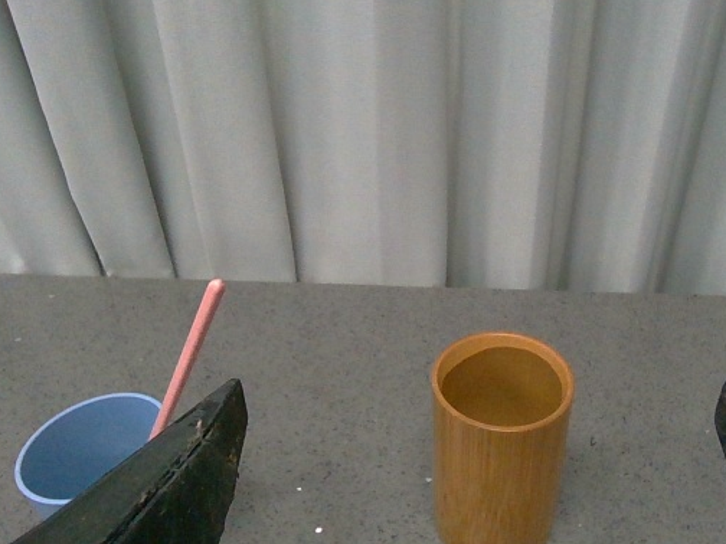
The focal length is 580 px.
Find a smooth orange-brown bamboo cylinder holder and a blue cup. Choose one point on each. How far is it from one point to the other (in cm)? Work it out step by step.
Smooth orange-brown bamboo cylinder holder: pixel (503, 389), depth ≈ 37.5 cm
Blue cup: pixel (97, 432), depth ≈ 35.4 cm
Difference in the image plane ≈ 25.6 cm
Depth difference = 37.5 − 35.4 = 2.1 cm
Total distance = √(difference in the image plane² + depth difference²) = √(25.6² + 2.1²) = 25.7 cm
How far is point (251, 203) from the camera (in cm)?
59.9
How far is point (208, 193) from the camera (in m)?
0.592
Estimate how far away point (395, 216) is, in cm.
59.9
